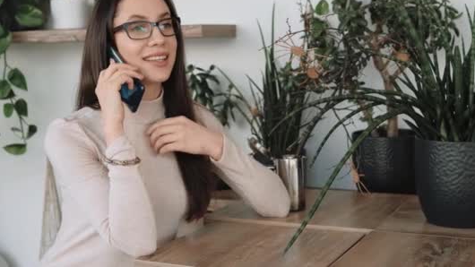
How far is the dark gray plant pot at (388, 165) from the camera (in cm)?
198.5
